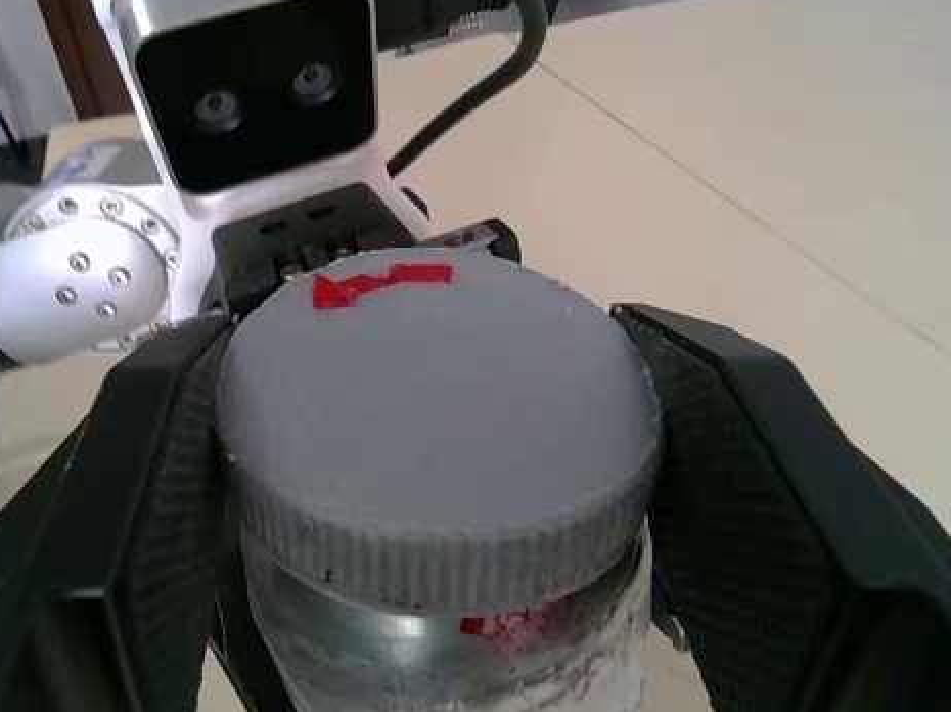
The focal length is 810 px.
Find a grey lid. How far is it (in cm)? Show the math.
Position in the image: (444, 447)
Edges: (221, 429), (659, 429)
Size in the image = 659 - 221 = 438 px
Actual size ≈ 4.3 cm
Distance from the camera = focal length · actual size / size in the image = 810 · 4.3 / 438 = 8.0 cm
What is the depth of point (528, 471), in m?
0.073
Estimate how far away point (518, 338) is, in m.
0.088
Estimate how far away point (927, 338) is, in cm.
33.4
